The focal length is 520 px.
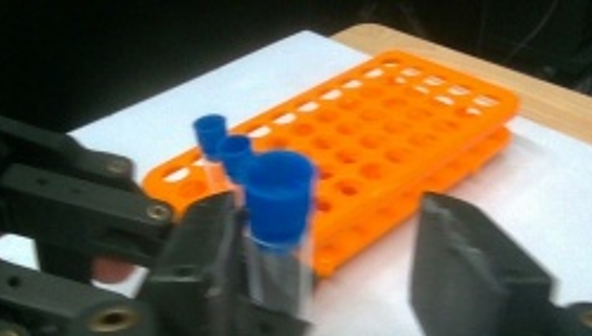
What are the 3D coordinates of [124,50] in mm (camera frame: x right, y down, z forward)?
(-371, -252, 1117)

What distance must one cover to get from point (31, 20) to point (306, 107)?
748mm

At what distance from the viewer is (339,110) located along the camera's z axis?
0.38 meters

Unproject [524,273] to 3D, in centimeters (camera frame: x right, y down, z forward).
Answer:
(3.1, 1.4, 7.0)

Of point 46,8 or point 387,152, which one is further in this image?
point 46,8

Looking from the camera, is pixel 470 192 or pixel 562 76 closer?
pixel 470 192

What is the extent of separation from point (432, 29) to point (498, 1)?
21.6 cm

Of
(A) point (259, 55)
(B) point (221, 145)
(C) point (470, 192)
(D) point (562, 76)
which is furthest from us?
(D) point (562, 76)

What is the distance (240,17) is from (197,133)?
46.57 inches

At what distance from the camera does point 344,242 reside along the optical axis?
12.09 inches

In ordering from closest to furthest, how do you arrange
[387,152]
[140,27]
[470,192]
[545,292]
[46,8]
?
1. [545,292]
2. [387,152]
3. [470,192]
4. [46,8]
5. [140,27]

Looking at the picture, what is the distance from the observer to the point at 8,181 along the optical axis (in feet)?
0.45

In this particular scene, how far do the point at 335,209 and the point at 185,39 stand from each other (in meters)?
1.04

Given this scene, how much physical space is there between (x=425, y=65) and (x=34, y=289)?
0.36 metres

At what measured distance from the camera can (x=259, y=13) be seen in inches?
55.50

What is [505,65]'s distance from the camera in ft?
5.08

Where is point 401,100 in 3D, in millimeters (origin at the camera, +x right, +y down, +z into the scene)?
(76, -48, 380)

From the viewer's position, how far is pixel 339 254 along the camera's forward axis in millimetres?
303

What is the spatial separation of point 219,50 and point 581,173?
3.580 ft

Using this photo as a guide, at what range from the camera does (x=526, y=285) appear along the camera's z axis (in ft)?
0.22

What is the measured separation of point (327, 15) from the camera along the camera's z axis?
1612mm

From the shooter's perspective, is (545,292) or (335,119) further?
(335,119)

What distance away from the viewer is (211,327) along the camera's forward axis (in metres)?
0.07
